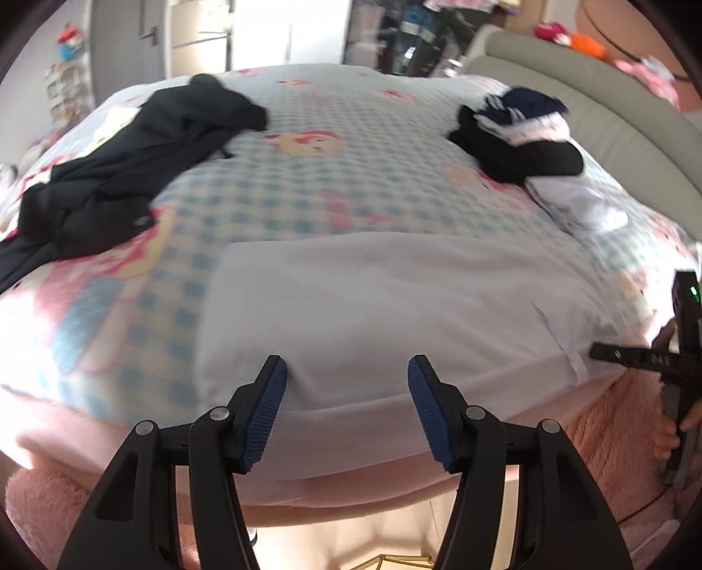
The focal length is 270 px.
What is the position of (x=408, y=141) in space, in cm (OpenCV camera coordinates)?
(11.7, -27.1, 42.9)

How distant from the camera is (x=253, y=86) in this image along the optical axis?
657 mm

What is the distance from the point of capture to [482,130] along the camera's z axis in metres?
0.43

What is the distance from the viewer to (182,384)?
0.422 feet

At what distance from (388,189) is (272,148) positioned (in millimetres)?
198

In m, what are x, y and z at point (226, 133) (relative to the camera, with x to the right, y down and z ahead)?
(-0.188, -0.251, 0.347)

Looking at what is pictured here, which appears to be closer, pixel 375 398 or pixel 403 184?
pixel 375 398

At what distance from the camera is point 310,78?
765mm

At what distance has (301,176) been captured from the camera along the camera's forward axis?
295 mm

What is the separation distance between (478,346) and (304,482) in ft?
0.44

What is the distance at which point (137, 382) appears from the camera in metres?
0.11

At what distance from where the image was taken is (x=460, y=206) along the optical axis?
30.4 cm

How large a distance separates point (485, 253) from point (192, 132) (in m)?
0.43

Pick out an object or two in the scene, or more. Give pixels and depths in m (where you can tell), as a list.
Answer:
- blue-checked cartoon blanket [351, 176]: 0.304 m
- dark garment [119, 176]
- grey headboard [614, 114]
- white garment [386, 307]: 0.159 m

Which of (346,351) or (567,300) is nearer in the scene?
(346,351)

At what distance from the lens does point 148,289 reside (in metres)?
0.15

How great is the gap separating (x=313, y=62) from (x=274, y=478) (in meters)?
2.13
